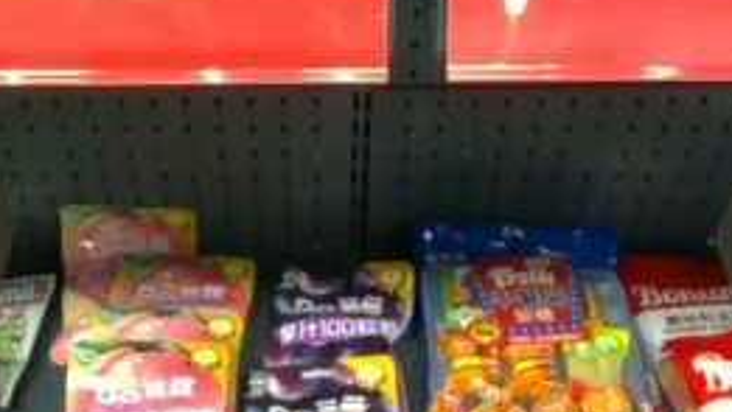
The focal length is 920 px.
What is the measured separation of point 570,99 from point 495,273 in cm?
14.2

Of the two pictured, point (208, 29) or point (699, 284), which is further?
point (699, 284)

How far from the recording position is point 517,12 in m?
0.298

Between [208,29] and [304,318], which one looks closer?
[208,29]

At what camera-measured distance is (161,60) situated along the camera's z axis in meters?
0.299

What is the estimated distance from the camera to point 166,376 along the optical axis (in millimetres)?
628

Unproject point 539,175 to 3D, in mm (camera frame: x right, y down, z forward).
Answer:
(137, -23, 743)

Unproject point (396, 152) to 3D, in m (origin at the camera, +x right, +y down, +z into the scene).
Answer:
(0.023, -0.040, 0.720)

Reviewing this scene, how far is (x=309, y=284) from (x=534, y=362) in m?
0.185

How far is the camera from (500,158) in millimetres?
731

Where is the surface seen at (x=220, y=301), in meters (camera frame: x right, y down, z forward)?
(-0.114, 0.075, 0.706)

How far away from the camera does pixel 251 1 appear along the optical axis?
29.4cm

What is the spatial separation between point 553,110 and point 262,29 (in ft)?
1.455

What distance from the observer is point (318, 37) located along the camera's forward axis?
299mm

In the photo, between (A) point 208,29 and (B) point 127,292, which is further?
(B) point 127,292

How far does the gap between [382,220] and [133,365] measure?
0.793ft

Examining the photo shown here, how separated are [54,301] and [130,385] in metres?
0.146

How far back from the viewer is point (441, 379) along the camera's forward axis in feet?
2.106

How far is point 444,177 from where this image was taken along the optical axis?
2.424 feet

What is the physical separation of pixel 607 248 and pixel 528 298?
9.1 cm

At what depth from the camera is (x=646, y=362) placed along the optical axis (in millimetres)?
674
